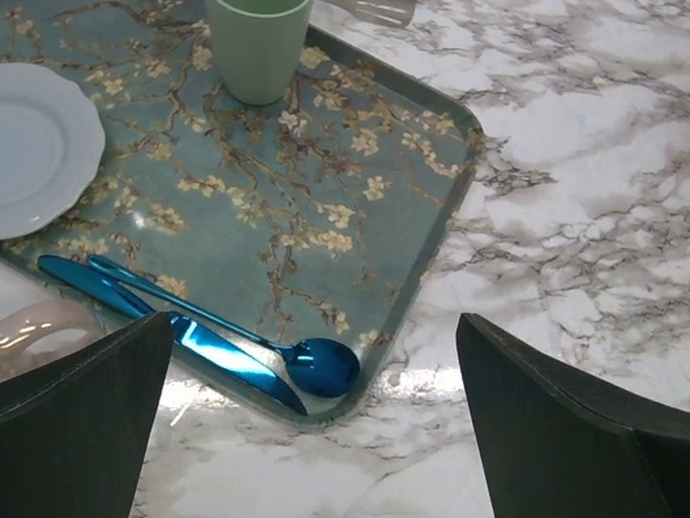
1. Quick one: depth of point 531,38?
approximately 52.0 cm
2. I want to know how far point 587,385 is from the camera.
approximately 9.2 cm
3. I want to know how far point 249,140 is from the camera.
approximately 41.7 cm
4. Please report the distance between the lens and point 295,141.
approximately 42.4 cm
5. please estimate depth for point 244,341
approximately 36.0 cm
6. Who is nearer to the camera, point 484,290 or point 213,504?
point 213,504
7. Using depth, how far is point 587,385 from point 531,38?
approximately 51.5 cm
